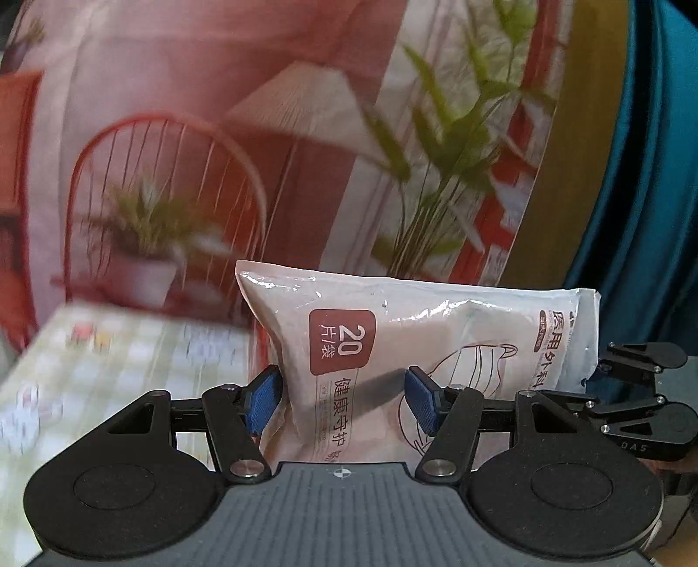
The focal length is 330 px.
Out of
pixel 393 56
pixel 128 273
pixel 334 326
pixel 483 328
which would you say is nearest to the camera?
pixel 334 326

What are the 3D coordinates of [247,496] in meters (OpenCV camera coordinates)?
(-0.018, 0.039, 0.049)

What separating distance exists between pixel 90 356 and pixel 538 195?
882 millimetres

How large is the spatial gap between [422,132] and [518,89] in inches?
9.80

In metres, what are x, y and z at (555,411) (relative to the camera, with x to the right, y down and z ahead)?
(0.063, 0.036, 0.074)

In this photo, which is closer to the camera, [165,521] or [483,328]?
[165,521]

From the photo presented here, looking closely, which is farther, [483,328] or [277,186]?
[277,186]

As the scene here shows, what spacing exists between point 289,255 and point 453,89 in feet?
1.43

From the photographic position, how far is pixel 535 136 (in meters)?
0.53

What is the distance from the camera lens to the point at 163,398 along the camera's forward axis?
0.274ft

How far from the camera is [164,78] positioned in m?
0.38

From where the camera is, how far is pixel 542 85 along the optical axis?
1.550 feet

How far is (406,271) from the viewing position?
655 mm

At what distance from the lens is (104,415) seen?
0.27m

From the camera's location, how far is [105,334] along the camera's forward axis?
0.38 m

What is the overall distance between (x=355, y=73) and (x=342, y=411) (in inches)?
19.78

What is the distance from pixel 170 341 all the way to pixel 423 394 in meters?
0.43

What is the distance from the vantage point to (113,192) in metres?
0.44

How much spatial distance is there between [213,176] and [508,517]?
540mm

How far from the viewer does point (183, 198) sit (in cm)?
47.0

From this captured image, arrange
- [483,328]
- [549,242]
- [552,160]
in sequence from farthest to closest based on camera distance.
[549,242] → [552,160] → [483,328]

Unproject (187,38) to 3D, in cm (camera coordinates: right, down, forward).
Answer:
(-26.0, -42.0, 35.4)
